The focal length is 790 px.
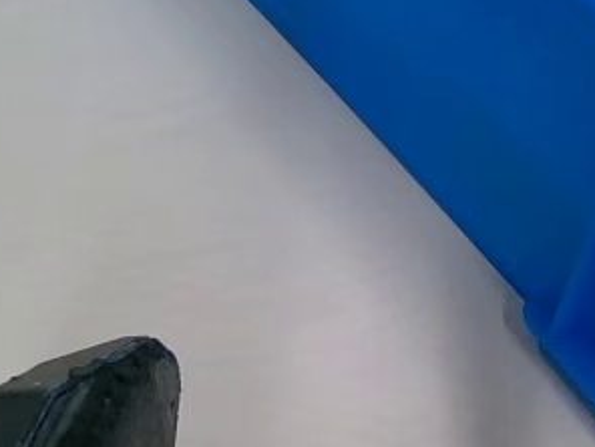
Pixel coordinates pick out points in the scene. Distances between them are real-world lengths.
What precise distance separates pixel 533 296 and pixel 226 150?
3.87 inches

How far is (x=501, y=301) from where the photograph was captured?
18.8 cm

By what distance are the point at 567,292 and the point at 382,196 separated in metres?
0.074

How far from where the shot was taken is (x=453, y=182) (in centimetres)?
18.9

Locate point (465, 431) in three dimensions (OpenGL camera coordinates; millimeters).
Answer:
(37, -45, -166)

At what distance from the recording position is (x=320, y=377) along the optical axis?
177mm

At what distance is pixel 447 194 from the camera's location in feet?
0.640

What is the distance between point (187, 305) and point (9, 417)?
0.407ft

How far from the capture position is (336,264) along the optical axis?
0.652ft

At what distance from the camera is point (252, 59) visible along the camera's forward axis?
9.98 inches

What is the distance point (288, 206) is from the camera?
0.213m

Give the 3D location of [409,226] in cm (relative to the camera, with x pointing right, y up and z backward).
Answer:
(3.0, -0.1, -20.8)

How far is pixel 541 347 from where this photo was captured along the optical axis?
17.7 centimetres

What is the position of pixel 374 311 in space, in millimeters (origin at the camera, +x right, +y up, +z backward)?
(19, -21, -189)

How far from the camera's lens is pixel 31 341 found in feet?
0.611
